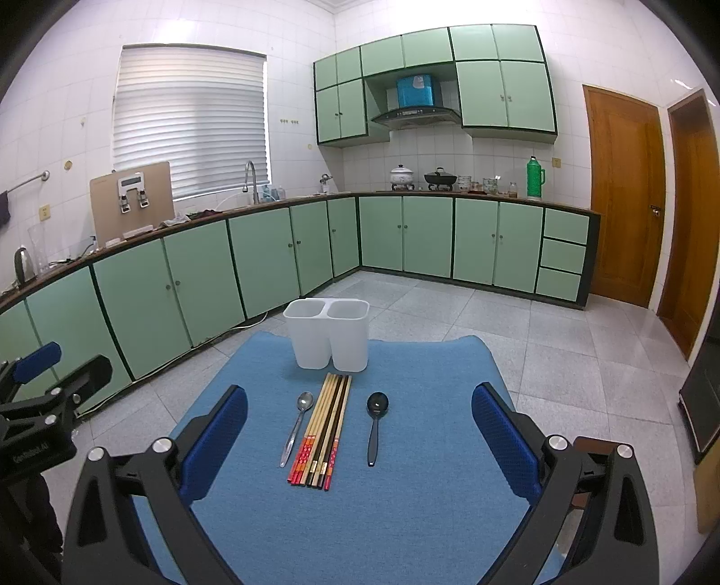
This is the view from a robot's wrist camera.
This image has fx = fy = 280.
Q: So how far away from us is the white two-compartment holder at pixel (327, 335) in this picture? In centimetres, please. Tell me briefly.
A: Depth: 47.6 centimeters.
Q: Can you tell if the blue mat at pixel (405, 518) is closer to the camera than the black spoon at pixel (375, 423)?
A: yep
Q: I need to know which is nearer the camera, point (497, 274) or the metal spoon at pixel (297, 425). Tell me briefly.
A: Looks like the metal spoon at pixel (297, 425).
Q: Order point (312, 104) and point (320, 536) by distance to the camera: which is closest? Tell me briefly.
A: Point (320, 536) is nearer the lens.
Q: Let me check the distance from the blue mat at pixel (405, 518) to the white two-compartment holder at pixel (327, 335). In centimetres, please. Tell me briefly.
A: About 31.9 centimeters.
Q: Let me know the depth of point (345, 268). In centimetres, please. Tell me briefly.
A: Looks like 249.5 centimeters.
Q: Camera-to-point (519, 369) range? In centimetres, please. Tell me briefly.
A: Depth: 118.0 centimeters.
Q: If you stretched a string from the black spoon at pixel (375, 423) straight to the metal spoon at pixel (297, 425), how long would it be? In centimetres, please. Tell me briefly.
A: Looks like 11.8 centimeters.
